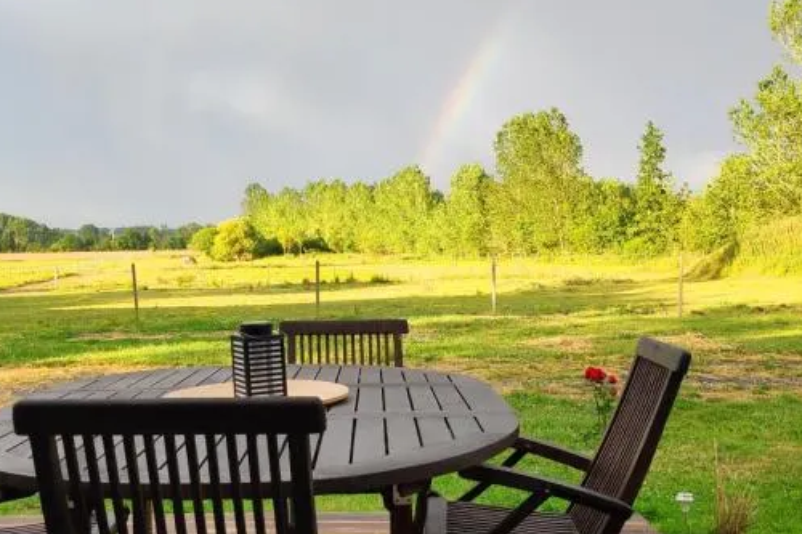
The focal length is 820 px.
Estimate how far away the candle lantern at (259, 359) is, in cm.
217.4
